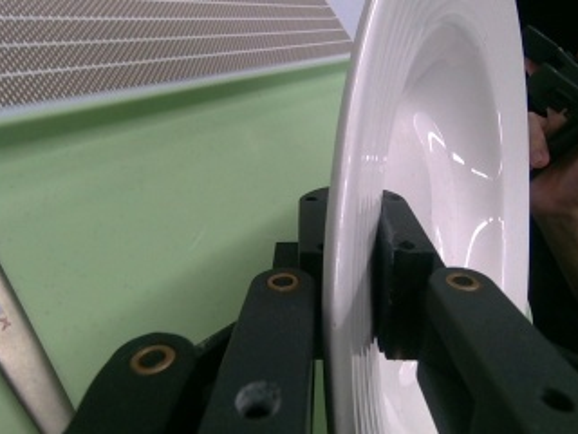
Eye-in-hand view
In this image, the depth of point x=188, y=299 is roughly 15.4 cm.
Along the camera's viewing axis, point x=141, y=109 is 17.2 cm out.
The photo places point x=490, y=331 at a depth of 5.9 cm.
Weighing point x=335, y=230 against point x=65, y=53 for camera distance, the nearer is point x=335, y=230.
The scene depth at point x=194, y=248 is 16.5 cm.
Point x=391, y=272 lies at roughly 7.9 cm from the camera.
